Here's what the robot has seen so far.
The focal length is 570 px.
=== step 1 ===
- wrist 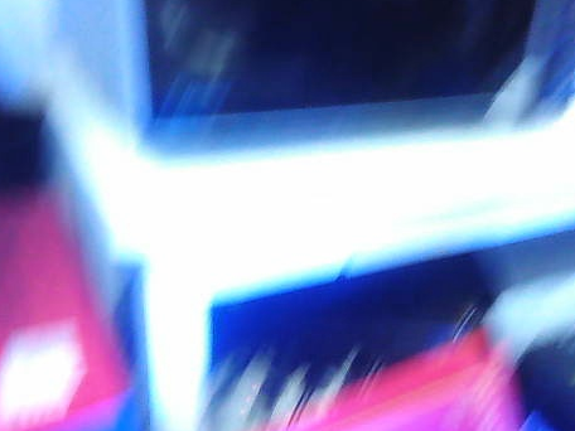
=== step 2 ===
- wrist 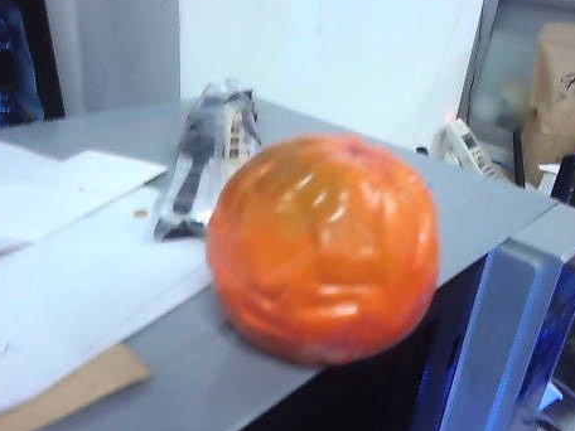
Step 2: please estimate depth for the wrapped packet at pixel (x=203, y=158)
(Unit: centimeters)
34.3

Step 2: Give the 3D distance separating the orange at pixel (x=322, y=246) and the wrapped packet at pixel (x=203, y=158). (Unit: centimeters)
19.7

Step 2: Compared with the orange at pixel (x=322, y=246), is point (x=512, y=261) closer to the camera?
no

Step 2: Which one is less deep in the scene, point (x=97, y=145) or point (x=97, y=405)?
point (x=97, y=405)

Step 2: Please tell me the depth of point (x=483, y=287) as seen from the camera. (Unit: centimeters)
31.3

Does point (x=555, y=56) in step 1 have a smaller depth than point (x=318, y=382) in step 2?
no

